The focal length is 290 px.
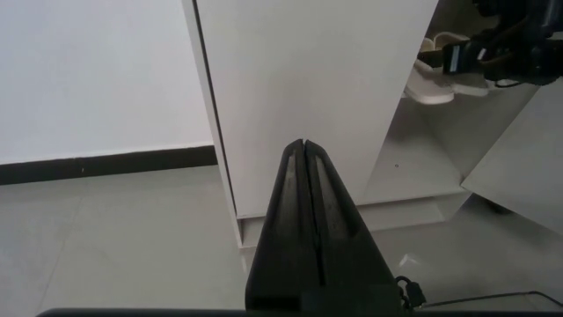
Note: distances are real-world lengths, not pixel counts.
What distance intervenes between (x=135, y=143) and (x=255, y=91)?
0.438m

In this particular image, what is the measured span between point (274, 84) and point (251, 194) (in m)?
0.185

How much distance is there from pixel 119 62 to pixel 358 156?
435mm

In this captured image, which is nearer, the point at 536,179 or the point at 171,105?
the point at 536,179

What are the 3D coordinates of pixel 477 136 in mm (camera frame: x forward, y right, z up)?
(480, 333, 41)

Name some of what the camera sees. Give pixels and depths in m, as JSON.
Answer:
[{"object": "cabinet", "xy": [308, 79], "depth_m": 0.296}]

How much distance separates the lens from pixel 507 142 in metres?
0.426

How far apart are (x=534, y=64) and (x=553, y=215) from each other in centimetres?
30.7

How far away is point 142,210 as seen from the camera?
2.016ft

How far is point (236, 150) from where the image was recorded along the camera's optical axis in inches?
13.95

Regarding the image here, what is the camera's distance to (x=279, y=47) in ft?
0.876

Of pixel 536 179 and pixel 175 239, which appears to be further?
pixel 175 239

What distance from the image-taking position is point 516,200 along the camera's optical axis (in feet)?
1.523

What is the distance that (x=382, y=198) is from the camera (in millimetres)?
504

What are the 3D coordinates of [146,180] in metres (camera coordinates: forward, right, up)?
(0.660, -0.307, -0.043)

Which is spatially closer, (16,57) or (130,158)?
(16,57)

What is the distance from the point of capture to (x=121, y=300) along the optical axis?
1.668ft

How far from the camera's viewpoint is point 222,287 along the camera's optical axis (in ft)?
1.722
